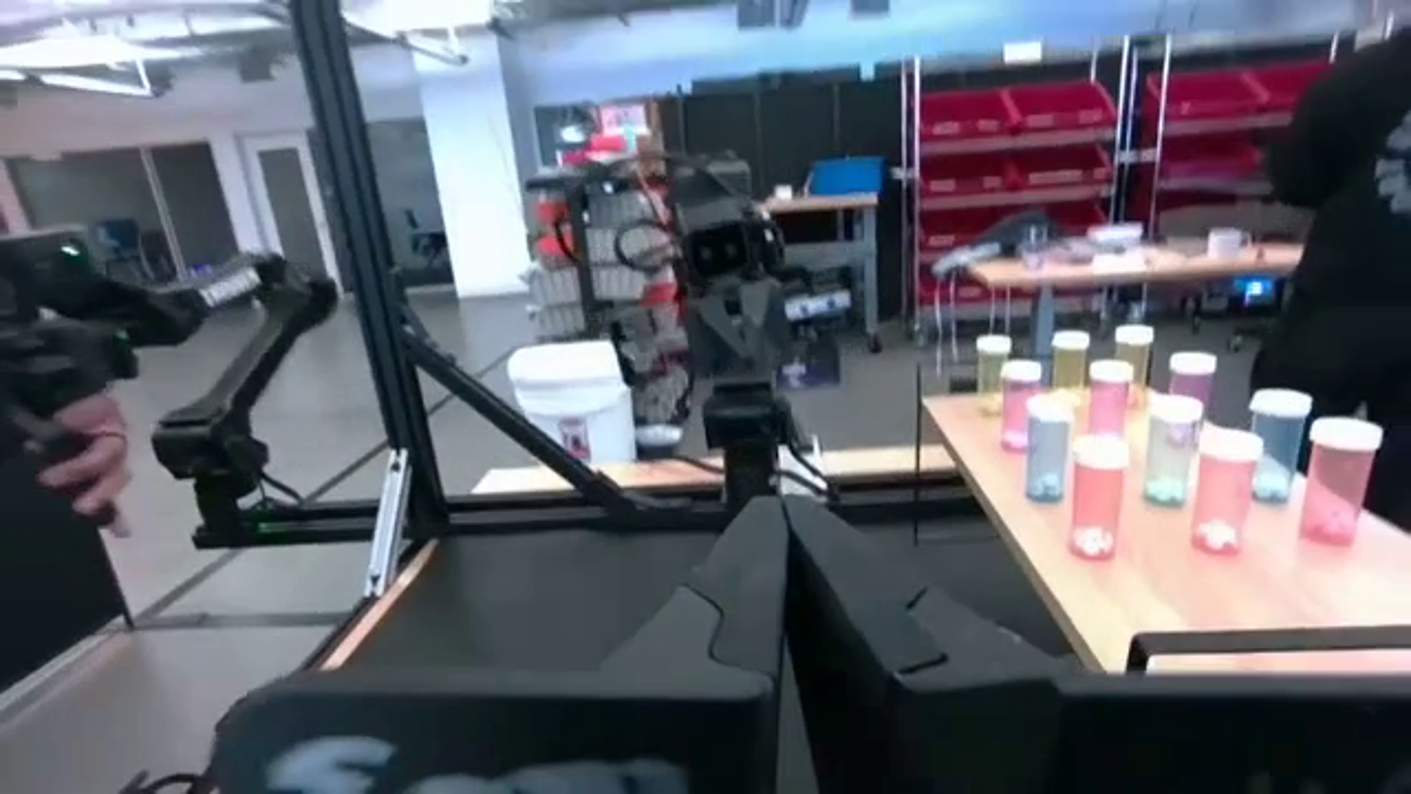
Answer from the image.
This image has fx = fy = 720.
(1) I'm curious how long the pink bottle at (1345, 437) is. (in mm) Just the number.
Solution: 67
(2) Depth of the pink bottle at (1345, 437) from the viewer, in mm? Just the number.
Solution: 357
